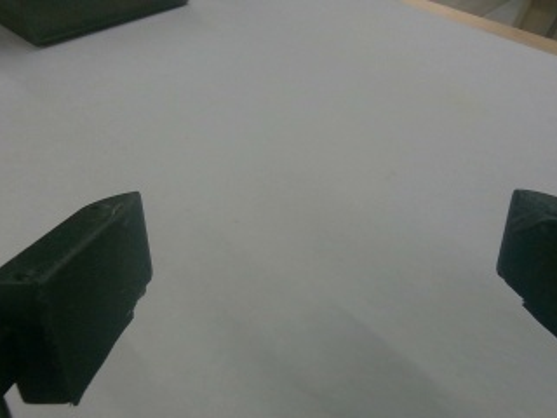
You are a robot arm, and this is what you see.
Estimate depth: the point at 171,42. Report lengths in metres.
0.285 m

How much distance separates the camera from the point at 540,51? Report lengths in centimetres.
30.9 cm

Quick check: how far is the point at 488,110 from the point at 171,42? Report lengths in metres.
0.230 m

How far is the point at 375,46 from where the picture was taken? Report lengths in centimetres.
30.3 cm

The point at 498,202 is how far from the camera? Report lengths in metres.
0.183 m

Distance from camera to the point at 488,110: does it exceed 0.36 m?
No

